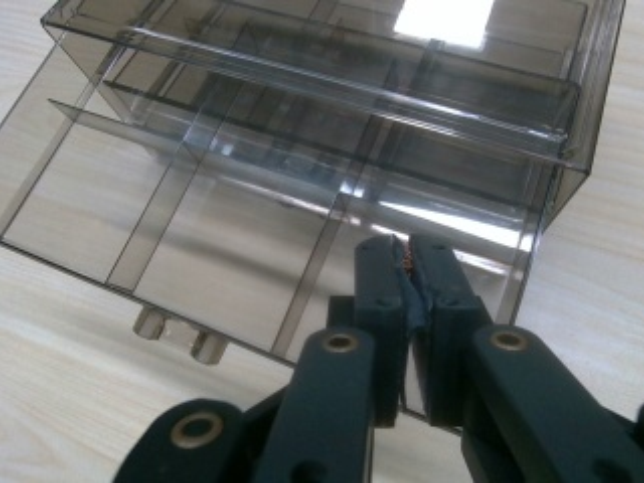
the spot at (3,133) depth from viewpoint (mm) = 196
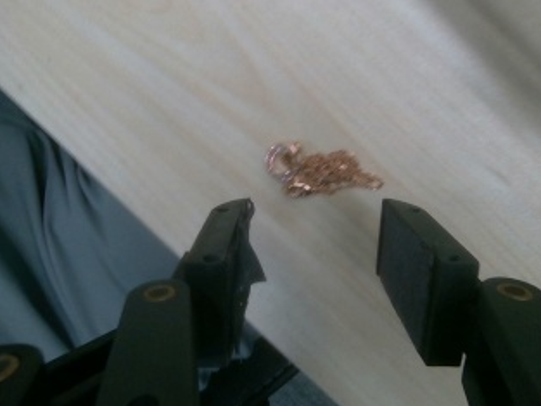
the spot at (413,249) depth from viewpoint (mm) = 78
